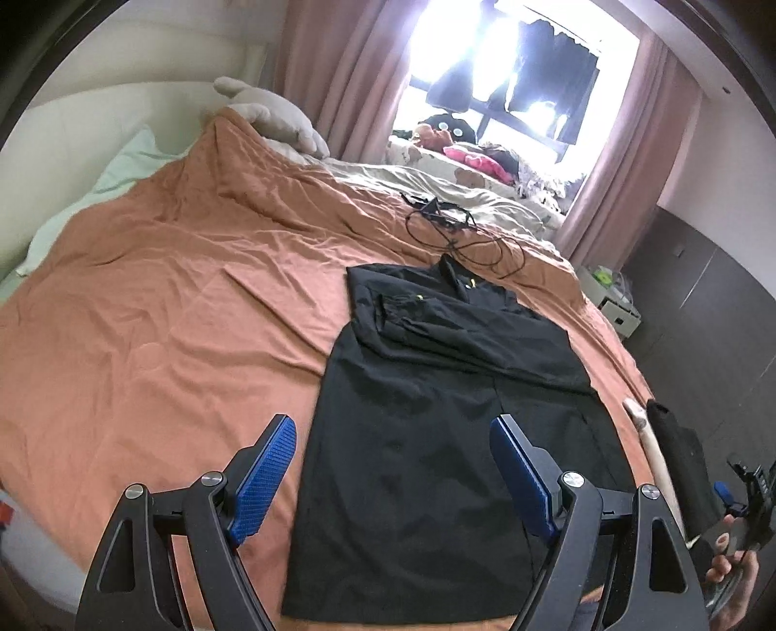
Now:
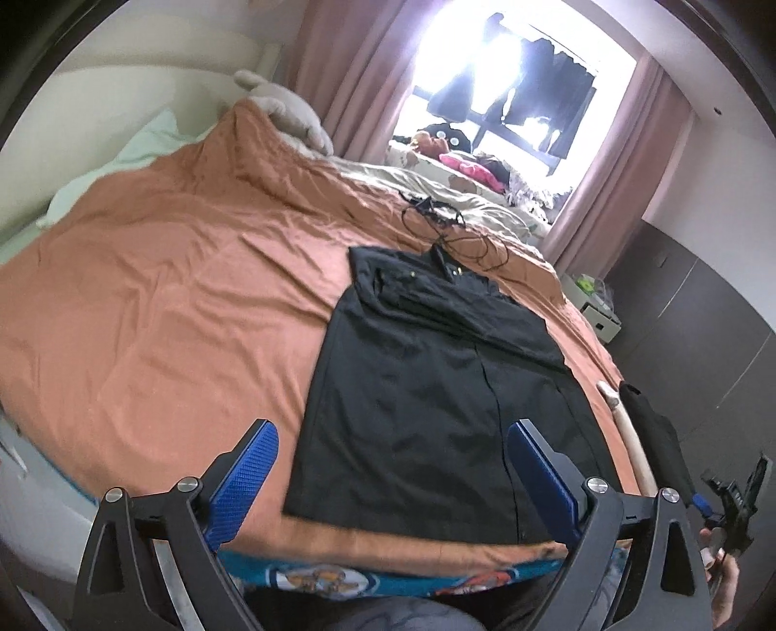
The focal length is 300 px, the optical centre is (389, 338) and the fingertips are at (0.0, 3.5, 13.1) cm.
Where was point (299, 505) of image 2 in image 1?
[296, 608]
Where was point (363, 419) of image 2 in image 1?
[362, 506]
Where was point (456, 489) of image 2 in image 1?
[466, 570]
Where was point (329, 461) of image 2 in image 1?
[324, 559]
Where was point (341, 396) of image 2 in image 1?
[337, 482]
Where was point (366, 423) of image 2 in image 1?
[366, 510]
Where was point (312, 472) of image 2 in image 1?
[307, 573]
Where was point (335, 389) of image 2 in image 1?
[330, 474]
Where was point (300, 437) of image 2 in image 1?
[294, 535]
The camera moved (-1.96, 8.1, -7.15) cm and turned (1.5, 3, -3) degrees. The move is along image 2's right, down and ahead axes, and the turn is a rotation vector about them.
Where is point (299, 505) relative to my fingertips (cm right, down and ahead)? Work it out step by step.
In image 1: (296, 608)
Lens distortion: too large to triangulate
Estimated depth ≈ 23.2 cm
Right of the camera ≈ -8.1 cm
Down from the camera ≈ 15.0 cm
From the fingertips = (right, down, depth) - fingertips = (-8.1, 15.0, 23.2) - (0.0, 3.5, 13.1) = (-8.1, 11.5, 10.1) cm
Between the fingers? no
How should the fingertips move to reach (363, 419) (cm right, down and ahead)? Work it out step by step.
In image 1: (362, 506)
Lens distortion: too large to triangulate
Estimated depth ≈ 33.4 cm
Right of the camera ≈ -3.0 cm
Down from the camera ≈ 9.3 cm
From the fingertips = (right, down, depth) - fingertips = (-3.0, 9.3, 33.4) - (0.0, 3.5, 13.1) = (-3.0, 5.8, 20.3) cm
Between the fingers? no
